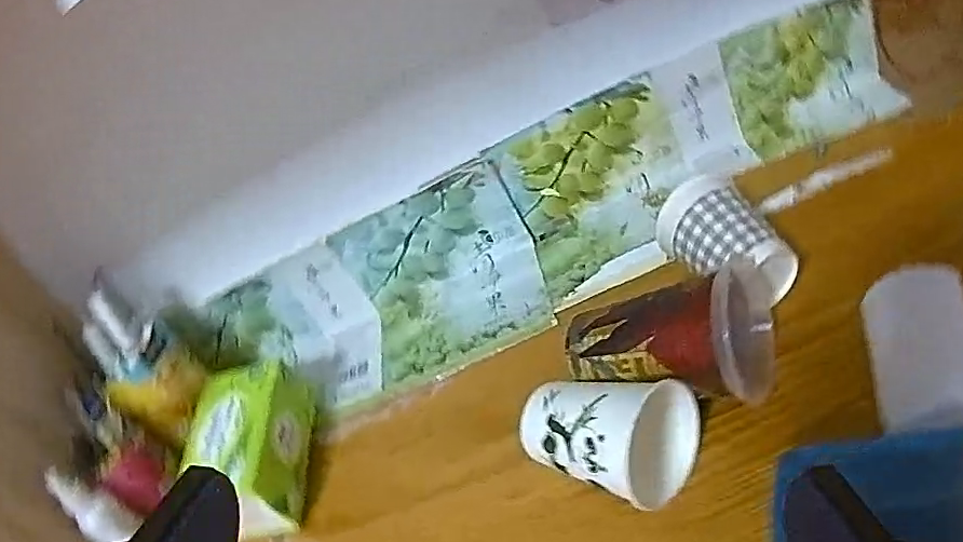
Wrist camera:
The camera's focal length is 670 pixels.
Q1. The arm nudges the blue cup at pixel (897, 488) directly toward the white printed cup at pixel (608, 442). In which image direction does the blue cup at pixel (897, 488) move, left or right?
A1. left

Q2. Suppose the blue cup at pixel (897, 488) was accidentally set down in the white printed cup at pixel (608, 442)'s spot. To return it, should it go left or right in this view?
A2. right

